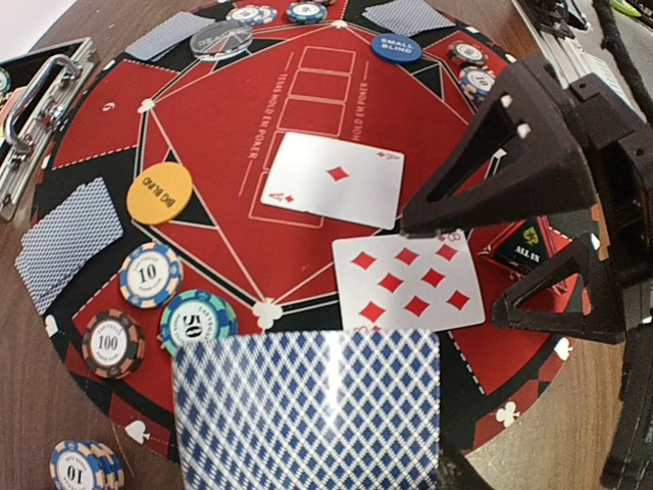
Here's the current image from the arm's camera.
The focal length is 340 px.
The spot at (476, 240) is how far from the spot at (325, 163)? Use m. 0.111 m
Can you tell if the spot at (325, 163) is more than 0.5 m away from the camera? no
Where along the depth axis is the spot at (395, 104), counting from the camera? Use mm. 250 mm
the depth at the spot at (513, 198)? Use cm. 9.2 cm
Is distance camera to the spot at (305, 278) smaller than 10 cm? no
